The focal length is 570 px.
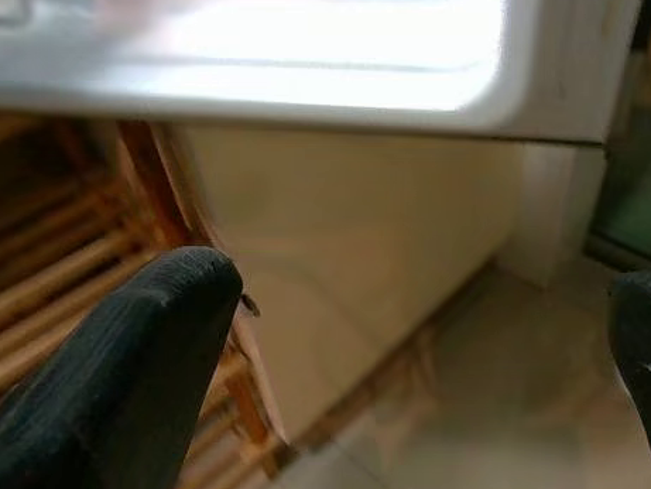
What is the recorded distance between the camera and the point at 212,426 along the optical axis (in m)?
0.763

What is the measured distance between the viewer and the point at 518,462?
80.3cm

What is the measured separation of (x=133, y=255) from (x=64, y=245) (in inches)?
2.39

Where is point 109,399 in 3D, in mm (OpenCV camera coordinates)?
(-23, 17, 65)

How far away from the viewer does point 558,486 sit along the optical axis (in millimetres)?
776

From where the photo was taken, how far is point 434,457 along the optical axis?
826 mm

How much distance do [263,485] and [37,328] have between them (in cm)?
44.8

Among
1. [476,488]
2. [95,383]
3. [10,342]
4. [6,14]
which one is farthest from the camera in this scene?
[476,488]

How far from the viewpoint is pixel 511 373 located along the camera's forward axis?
2.896ft

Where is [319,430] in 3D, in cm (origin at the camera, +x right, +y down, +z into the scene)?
(-0.6, 27.2, 84.4)

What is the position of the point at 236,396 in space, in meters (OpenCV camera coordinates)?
(-0.106, 0.183, 0.704)

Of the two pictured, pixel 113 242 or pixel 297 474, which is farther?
pixel 297 474

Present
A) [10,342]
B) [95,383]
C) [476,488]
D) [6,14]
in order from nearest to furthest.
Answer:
[95,383] < [6,14] < [10,342] < [476,488]

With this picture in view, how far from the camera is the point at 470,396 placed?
0.872m

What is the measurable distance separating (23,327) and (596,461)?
29.24 inches

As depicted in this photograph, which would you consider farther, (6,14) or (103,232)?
(103,232)

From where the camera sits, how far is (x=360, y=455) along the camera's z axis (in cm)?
84.1

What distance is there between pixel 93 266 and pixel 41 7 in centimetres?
29.7

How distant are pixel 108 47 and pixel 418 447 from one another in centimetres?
71.6

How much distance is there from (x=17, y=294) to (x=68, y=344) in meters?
0.502

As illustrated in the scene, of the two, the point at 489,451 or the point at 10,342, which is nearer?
the point at 10,342

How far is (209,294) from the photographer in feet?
0.299

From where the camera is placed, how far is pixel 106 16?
29.5 centimetres
